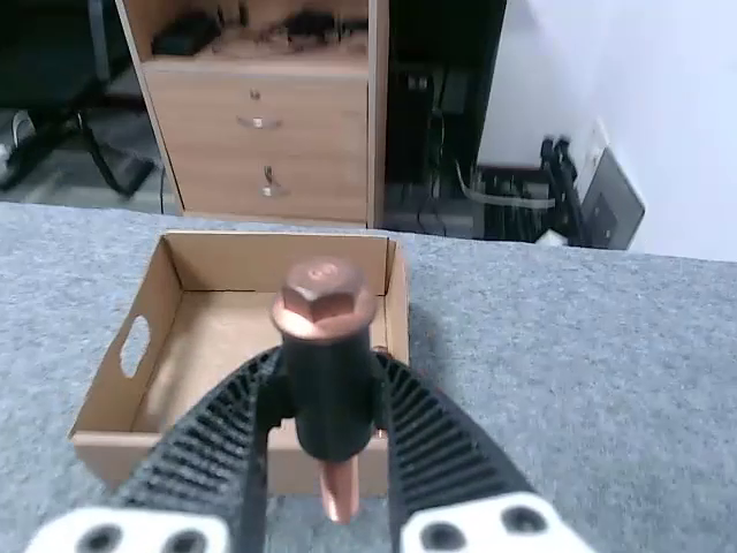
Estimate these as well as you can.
Distance, the surface at (20,362) to the surface at (536,408), in cm?
Answer: ~38.8 centimetres
From where this photo was taken, how far away is the surface at (126,317), in cm?
Answer: ~36.0 centimetres
What distance separates the surface at (469,339) from the camera, in cm?
Answer: ~42.0 centimetres
Next: depth of the surface at (45,192) minus depth of the surface at (20,362). Measure in cm.
Answer: ~117.6 centimetres
Which object has the greater depth, the surface at (536,408) or the surface at (45,237)?
Answer: The surface at (45,237)
Where along the depth axis is the surface at (595,61), counting from the camera, in cm?
Answer: ~138.8 centimetres
